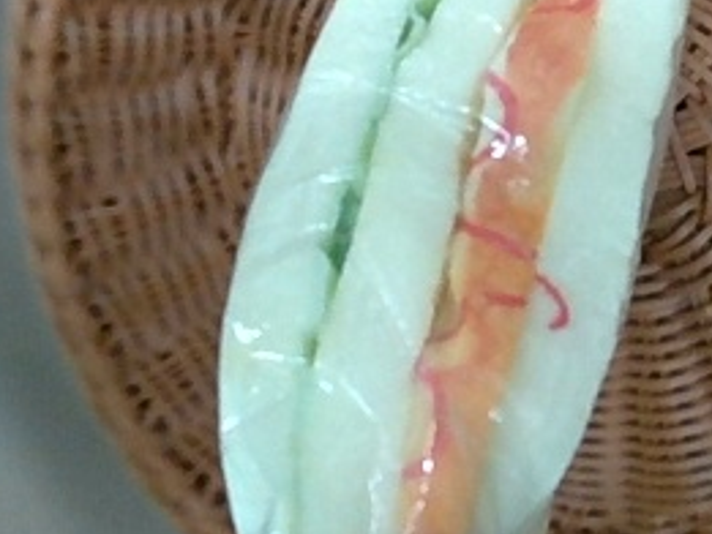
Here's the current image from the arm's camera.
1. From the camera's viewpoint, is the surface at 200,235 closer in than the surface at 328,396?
Nope
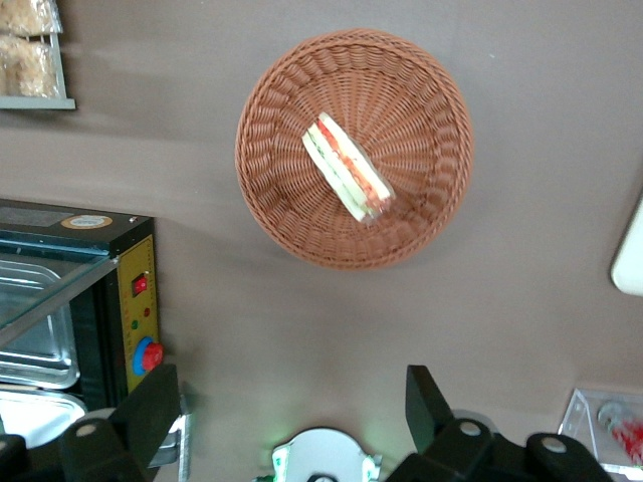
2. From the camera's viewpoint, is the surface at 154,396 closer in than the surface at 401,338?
Yep
